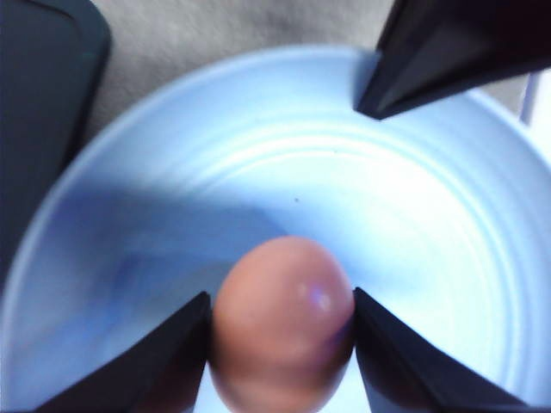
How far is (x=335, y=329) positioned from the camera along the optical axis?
0.347ft

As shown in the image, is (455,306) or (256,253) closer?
(256,253)

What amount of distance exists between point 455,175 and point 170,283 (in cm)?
13.2

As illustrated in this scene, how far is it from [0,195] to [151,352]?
168 mm

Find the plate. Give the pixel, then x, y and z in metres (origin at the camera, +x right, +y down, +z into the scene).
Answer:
(413,216), at (0.058, 0.005, 0.178)

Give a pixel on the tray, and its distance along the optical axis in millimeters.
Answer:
[39, 95], 204 millimeters

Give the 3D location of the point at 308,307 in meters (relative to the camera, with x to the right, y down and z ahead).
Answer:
(0.006, 0.027, 0.104)

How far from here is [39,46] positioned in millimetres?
205

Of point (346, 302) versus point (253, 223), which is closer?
point (346, 302)

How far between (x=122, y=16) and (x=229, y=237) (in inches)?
5.40

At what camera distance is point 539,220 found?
0.170 metres

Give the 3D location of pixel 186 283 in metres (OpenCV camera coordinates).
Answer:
(-0.044, 0.034, 0.170)

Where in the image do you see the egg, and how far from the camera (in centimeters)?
(283, 330), 10.2 centimeters

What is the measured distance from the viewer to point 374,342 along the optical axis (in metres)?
0.099

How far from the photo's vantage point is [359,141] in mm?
171

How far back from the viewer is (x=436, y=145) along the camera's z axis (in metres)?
0.170

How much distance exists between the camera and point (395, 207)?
17.8cm

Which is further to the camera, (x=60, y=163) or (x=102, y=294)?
(x=60, y=163)

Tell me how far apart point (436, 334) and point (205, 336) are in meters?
0.111

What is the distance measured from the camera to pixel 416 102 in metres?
0.104
